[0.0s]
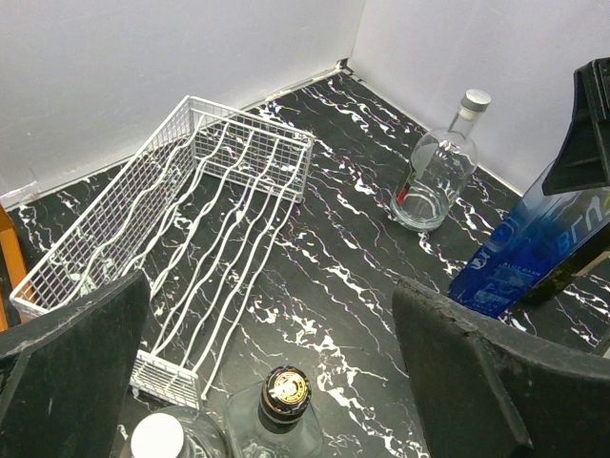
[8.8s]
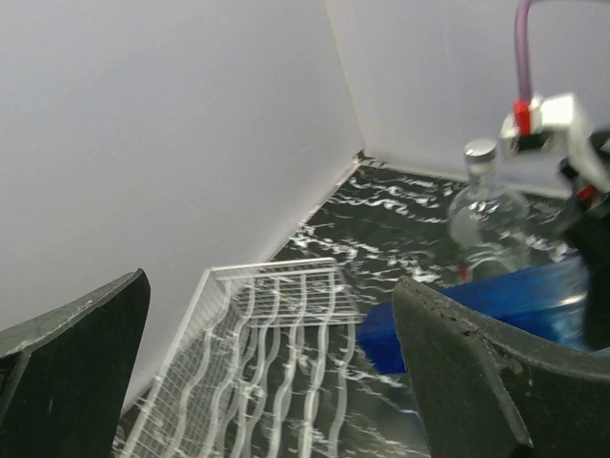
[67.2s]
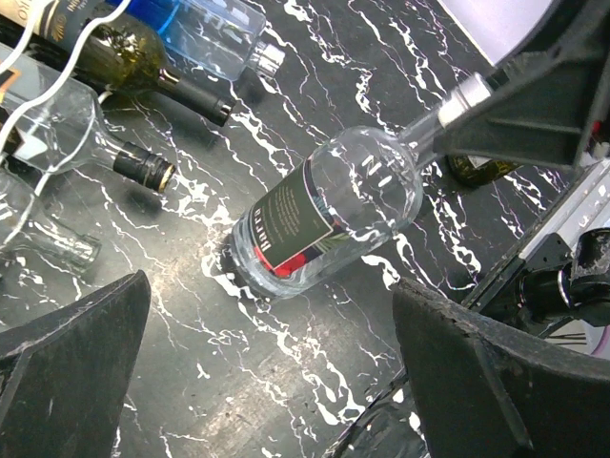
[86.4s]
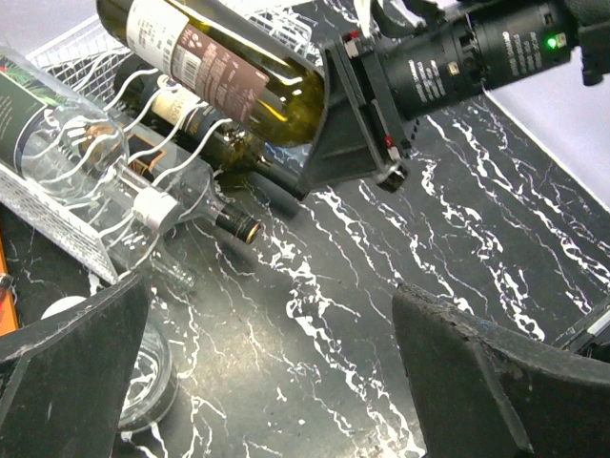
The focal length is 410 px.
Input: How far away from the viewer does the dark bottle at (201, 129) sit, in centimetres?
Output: 50.2
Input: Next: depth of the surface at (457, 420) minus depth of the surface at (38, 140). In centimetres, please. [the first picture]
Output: -50.3
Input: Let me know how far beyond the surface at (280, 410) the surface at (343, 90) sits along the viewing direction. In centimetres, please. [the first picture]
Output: 70.2
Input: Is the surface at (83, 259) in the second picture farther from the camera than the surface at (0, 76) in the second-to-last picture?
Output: yes
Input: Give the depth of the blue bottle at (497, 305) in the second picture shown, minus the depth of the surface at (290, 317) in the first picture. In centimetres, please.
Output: -20.4
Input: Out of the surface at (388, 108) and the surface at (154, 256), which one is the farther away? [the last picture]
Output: surface at (154, 256)
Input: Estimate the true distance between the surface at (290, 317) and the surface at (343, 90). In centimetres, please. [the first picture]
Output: 57.3
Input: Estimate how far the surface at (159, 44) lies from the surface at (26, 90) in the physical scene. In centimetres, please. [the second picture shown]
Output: 20.0
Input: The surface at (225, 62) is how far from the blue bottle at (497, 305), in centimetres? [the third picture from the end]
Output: 56.1
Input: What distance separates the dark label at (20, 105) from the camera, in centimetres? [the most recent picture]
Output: 31.5
